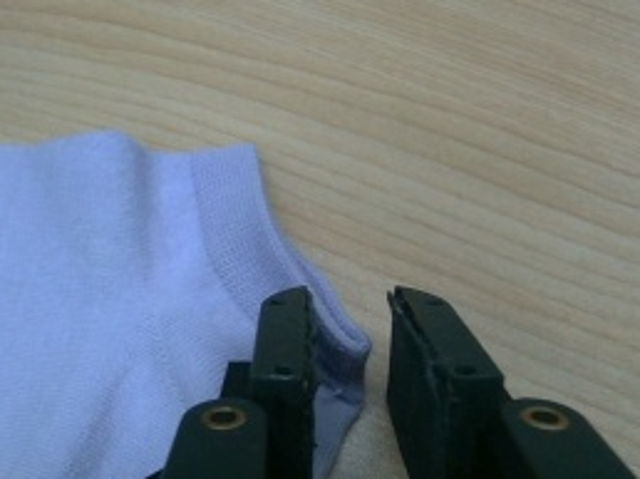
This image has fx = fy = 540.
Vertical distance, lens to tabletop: 109 millimetres
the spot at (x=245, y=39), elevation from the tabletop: 0 millimetres
